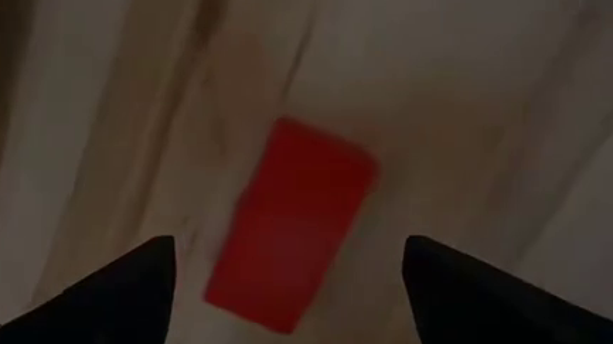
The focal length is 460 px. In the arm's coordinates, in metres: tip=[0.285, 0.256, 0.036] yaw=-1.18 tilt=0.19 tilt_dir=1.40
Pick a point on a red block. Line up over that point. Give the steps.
Red block: pixel (292, 221)
Going straight down, the gripper lands at: (302, 227)
Offset right in the image ~ -0.002 m
Offset up in the image ~ 0.002 m
Image right, in the arm's axes = (cos(yaw), sin(yaw)) = (cos(-1.18), sin(-1.18)) = (0.381, -0.925)
Image up, in the arm's axes = (-sin(yaw), cos(yaw)) = (0.925, 0.381)
Move = offset right * image right + offset up * image up = -0.002 * (0.381, -0.925) + 0.002 * (0.925, 0.381) = (0.001, 0.003) m
Target = tip + move = (0.285, 0.256) + (0.001, 0.003) = (0.286, 0.259) m
Length of the move = sqrt(0.001**2 + 0.003**2) = 0.003 m
Lined up before the move (within 0.02 m)? 0.003 < 0.02, so yes
